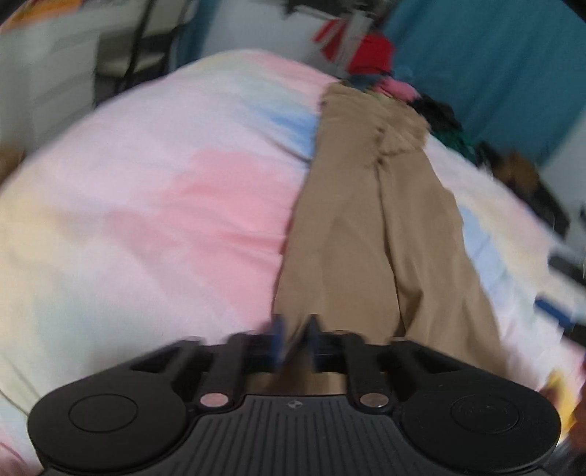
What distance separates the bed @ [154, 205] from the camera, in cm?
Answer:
20.2 cm or so.
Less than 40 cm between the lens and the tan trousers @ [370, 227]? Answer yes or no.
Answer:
yes
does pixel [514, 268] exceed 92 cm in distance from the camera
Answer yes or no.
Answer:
no
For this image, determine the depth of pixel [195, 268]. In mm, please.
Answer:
185 mm from the camera.
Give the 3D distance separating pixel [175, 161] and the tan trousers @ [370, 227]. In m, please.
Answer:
roughly 0.201 m
